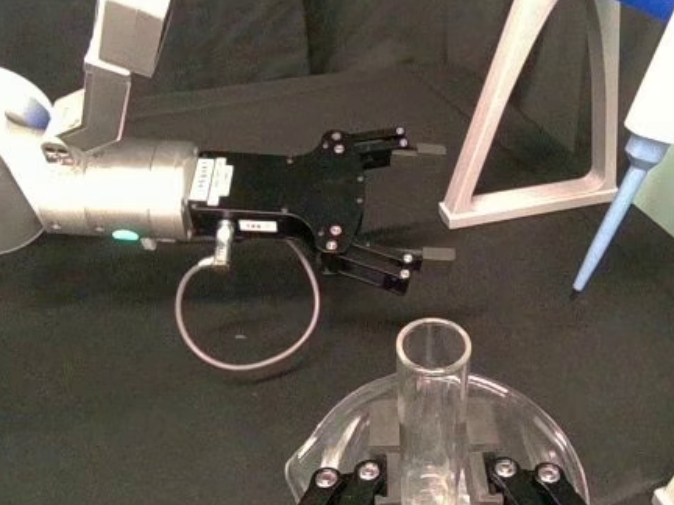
(1) Hey, which is nearer the camera, the spot at (x=651, y=339) or the spot at (x=35, y=21)?
Solution: The spot at (x=651, y=339)
(2) How far is the spot at (x=19, y=312) from me, looking through this camera, in mm?
Solution: Around 442mm
(3) How far does the camera sit from the spot at (x=606, y=363), in mm?
Solution: Around 386mm
